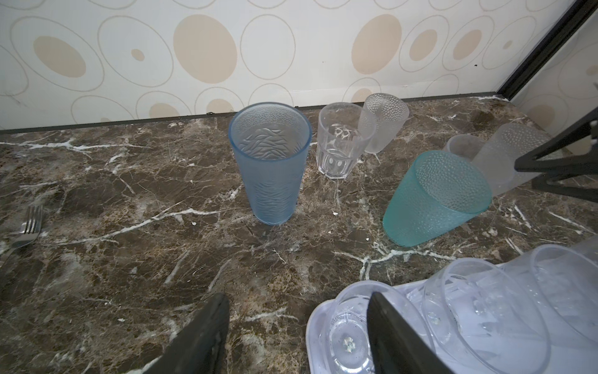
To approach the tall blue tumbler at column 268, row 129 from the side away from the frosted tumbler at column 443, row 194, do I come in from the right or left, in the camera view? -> Left
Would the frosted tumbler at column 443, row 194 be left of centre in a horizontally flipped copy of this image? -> Yes
